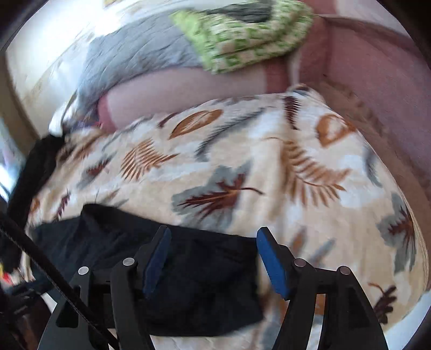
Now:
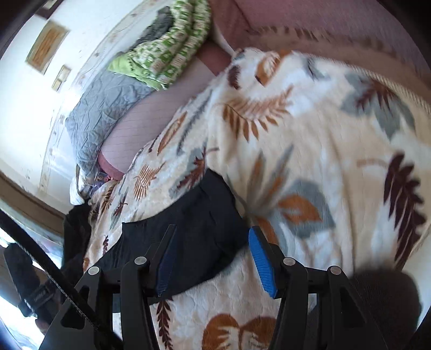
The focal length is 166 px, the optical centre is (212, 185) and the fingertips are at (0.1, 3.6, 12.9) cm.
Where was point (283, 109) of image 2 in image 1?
[335, 191]
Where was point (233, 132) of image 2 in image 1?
[282, 184]
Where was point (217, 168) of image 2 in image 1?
[255, 217]
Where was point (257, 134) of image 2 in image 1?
[304, 201]
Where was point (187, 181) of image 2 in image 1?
[202, 203]
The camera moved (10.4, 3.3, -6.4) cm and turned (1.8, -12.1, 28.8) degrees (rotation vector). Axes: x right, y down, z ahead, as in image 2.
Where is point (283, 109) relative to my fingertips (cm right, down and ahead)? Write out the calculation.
Same point in image 1: (335, 191)
Lens distortion: too large to triangulate
Depth ~ 23.4 cm
Right of the camera ~ 11.6 cm
Down from the camera ~ -12.4 cm
From the fingertips = (right, down, depth) - fingertips = (11.6, -12.4, 23.4) - (0.1, 3.6, 12.9) = (11.5, -16.0, 10.5) cm
Would the fingertips close on that exact spot? no
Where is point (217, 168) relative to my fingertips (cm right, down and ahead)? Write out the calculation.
Same point in image 1: (255, 217)
Lens distortion: small
Without the rotation = (255, 217) rotated by (-1.8, 12.1, -28.8) degrees = (307, 189)
Shift in x = 307 - 217 = 90 px
Pixels from centre = 307 - 212 = 95 px
Depth = (focal length * move right - pixels from centre * move ahead) / shift = (166 * 10.4 - 95 * (-6.4)) / 90 = (1726.4 - (-608)) / 90 = 2334.4 / 90 = 25.9 cm
Right of the camera = (x - centre x) * depth / focal length = (217 - 212) * 25.9 / 166 = 0.8 cm
Down from the camera = (y - centre y) * depth / focal length = (168 - 185) * 25.9 / 166 = -2.7 cm
From the fingertips = (right, down, depth) - fingertips = (0.8, -2.7, 25.9) - (0.1, 3.6, 12.9) = (0.7, -6.3, 13.0) cm
Would the fingertips close on that exact spot? no
